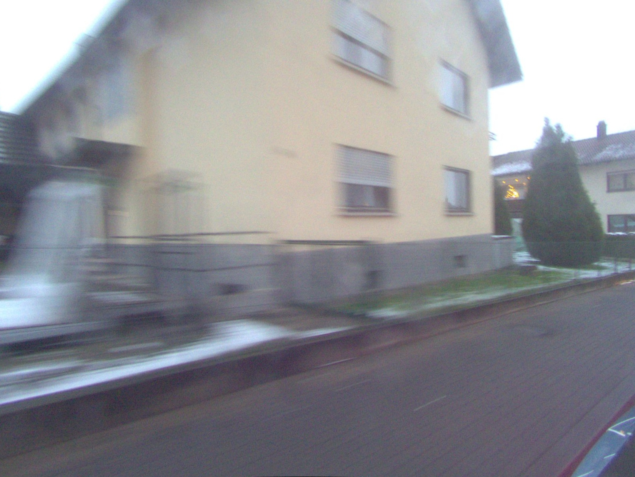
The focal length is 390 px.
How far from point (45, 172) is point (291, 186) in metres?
9.13

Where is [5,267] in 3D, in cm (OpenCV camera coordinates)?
(-191, 17, 236)

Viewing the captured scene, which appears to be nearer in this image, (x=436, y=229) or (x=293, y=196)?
(x=293, y=196)

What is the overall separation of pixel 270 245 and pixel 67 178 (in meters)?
10.6

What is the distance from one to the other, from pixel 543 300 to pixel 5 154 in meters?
18.0

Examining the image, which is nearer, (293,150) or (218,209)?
(293,150)

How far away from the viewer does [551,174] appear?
1586cm

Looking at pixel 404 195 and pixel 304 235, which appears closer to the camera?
pixel 304 235

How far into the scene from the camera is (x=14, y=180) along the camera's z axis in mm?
15687

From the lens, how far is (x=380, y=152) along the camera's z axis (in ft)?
28.2

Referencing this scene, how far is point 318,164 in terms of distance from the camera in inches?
280

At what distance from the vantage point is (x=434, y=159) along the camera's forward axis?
10421mm

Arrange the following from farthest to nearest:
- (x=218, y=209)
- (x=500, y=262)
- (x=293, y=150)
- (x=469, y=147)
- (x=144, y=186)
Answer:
(x=500, y=262)
(x=469, y=147)
(x=144, y=186)
(x=218, y=209)
(x=293, y=150)

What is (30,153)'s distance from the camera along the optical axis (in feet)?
49.6

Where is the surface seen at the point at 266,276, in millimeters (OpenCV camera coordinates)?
(-838, 594, 6470)

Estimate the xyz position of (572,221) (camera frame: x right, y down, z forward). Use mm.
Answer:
(9542, -630, 15101)

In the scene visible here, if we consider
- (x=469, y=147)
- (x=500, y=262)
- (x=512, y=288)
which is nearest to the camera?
(x=512, y=288)

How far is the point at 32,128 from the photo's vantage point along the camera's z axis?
16.2m

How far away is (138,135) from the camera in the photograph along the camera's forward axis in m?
8.74

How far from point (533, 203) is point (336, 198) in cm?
1200

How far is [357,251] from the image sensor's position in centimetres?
788

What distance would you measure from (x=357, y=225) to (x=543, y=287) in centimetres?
425

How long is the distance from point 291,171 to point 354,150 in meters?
1.88
